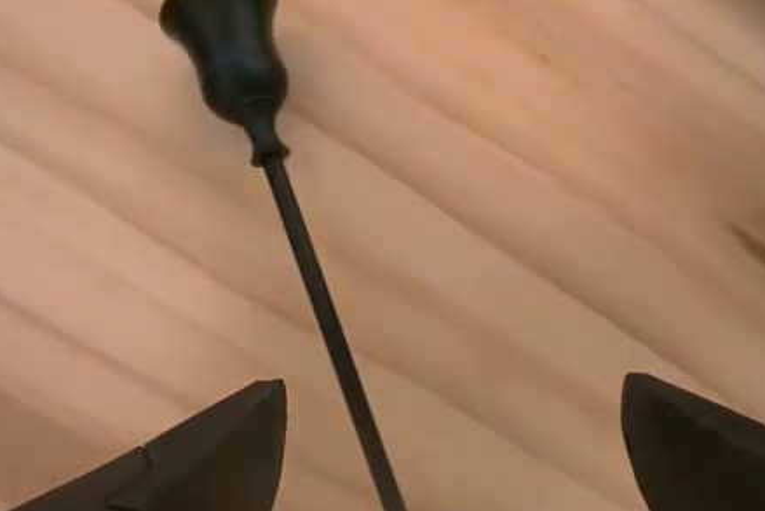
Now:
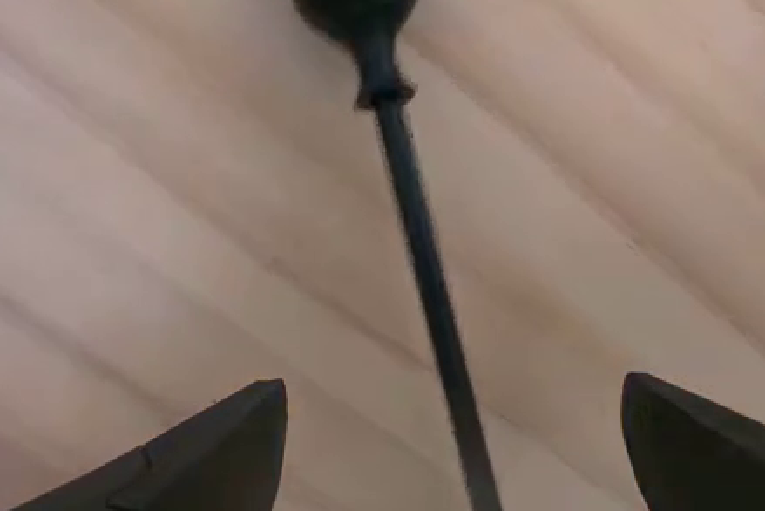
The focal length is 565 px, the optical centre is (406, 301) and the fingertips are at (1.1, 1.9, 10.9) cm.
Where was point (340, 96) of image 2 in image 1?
[247, 157]
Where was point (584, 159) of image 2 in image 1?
[439, 186]
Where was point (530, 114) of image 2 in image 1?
[392, 156]
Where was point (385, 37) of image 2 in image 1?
[266, 118]
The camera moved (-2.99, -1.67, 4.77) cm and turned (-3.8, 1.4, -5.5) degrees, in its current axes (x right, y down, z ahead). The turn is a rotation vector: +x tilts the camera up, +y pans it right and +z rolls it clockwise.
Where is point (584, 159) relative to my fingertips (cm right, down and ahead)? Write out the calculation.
Match in image 1: (439, 186)
Lens distortion: small
Without the rotation = (439, 186) rotated by (3.8, -1.4, 5.5) degrees = (438, 150)
Parallax in x = 438 - 584 = -146 px
Pixels from centre = 438 - 406 = 32 px
Depth = (focal length × move right - pixels from centre × move ahead) / parallax = (565 × (-2.99) - 32 × 4.77) / (-146) = (-1689.35 - 152.64) / (-146) = -1841.99 / (-146) = 12.6 cm
Right of the camera = (x - centre x) × depth / focal length = (584 - 406) × 12.6 / 565 = 4.0 cm
Down from the camera = (y - centre y) × depth / focal length = (159 - 301) × 12.6 / 565 = -3.2 cm
From the fingertips = (right, down, depth) - fingertips = (4.0, -3.2, 12.6) - (1.1, 1.9, 10.9) = (2.9, -5.1, 1.7) cm
Would closing now pinch that exact spot? no
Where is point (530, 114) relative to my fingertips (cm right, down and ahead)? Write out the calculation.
Match in image 1: (392, 156)
Lens distortion: small
Without the rotation = (392, 156) rotated by (3.8, -1.4, 5.5) degrees = (394, 114)
Parallax in x = 394 - 530 = -136 px
Pixels from centre = 394 - 406 = -12 px
Depth = (focal length × move right - pixels from centre × move ahead) / parallax = (565 × (-2.99) - (-12) × 4.77) / (-136) = (-1689.35 - (-57.24)) / (-136) = -1632.11 / (-136) = 12.0 cm
Right of the camera = (x - centre x) × depth / focal length = (530 - 406) × 12.0 / 565 = 2.6 cm
Down from the camera = (y - centre y) × depth / focal length = (114 - 301) × 12.0 / 565 = -4.0 cm
From the fingertips = (right, down, depth) - fingertips = (2.6, -4.0, 12.0) - (1.1, 1.9, 10.9) = (1.5, -5.9, 1.1) cm
Would closing now pinch that exact spot? no
